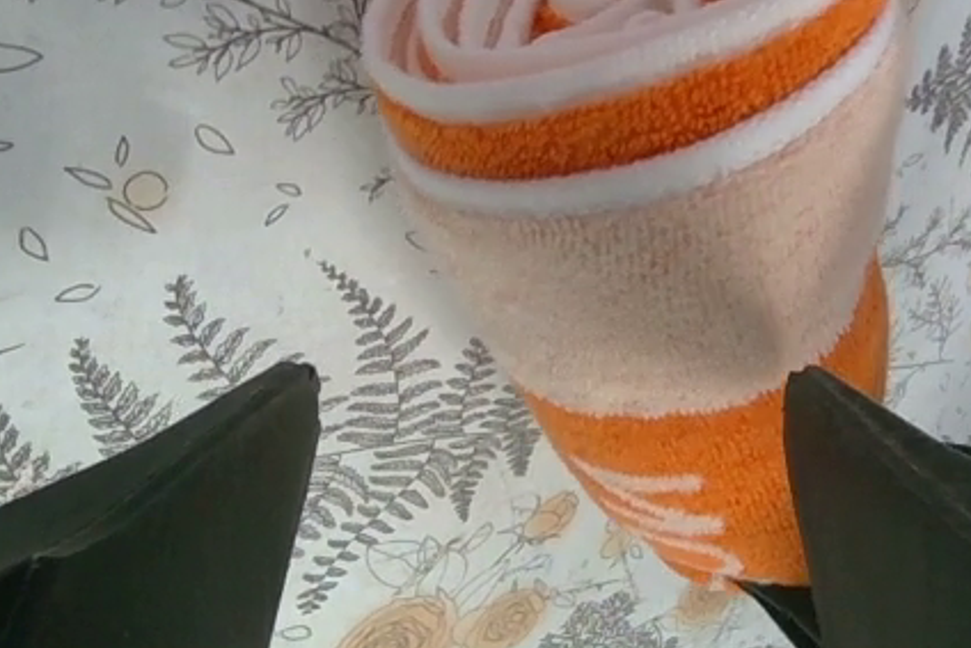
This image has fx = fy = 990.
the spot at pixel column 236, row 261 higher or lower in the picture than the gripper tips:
Higher.
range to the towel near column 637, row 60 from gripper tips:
2.0 in.
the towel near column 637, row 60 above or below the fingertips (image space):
Above.
